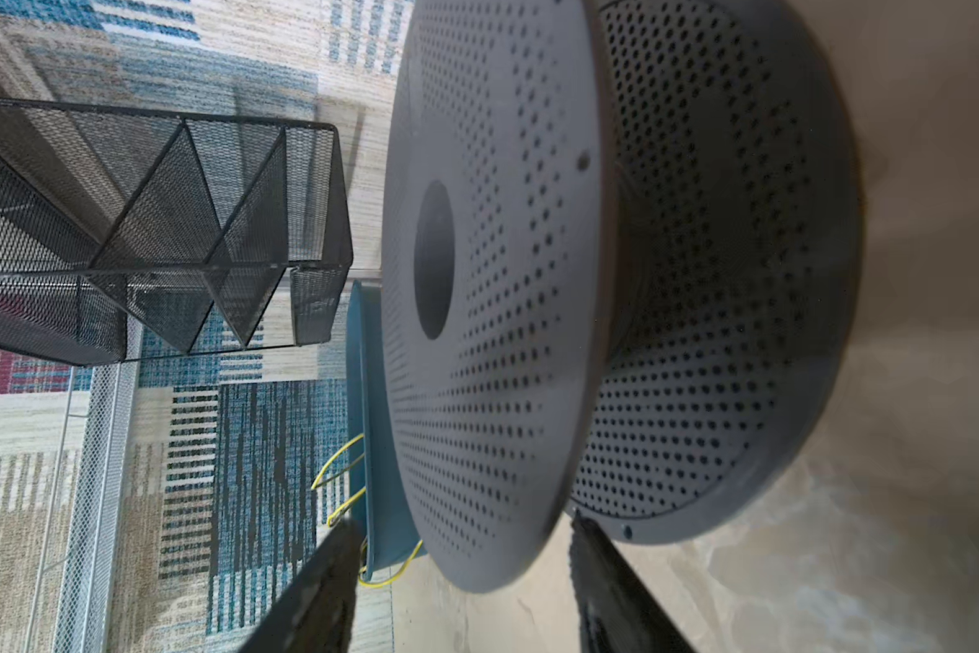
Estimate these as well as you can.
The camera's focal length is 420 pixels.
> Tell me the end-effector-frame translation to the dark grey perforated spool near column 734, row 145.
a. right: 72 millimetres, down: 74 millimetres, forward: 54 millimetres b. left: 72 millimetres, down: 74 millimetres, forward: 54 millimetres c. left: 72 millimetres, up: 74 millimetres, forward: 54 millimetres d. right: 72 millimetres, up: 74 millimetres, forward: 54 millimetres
d.
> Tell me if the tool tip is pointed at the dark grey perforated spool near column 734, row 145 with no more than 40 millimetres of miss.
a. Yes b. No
b.
